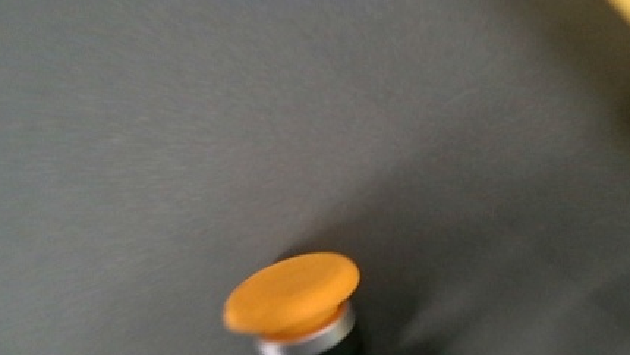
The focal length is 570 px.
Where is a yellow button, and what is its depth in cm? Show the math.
Location: (293, 294)
Endpoints: (223, 322), (361, 276)
Span in pixels = √((361 − 223)² + (322 − 276)²) = 145 px
Physical span ≈ 3.9 cm
Depth = focal length × physical span / span in pixels = 570 × 3.9 / 145 = 15.3 cm
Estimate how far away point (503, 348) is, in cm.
18.2
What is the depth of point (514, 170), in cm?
16.2
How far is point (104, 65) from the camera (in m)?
0.16
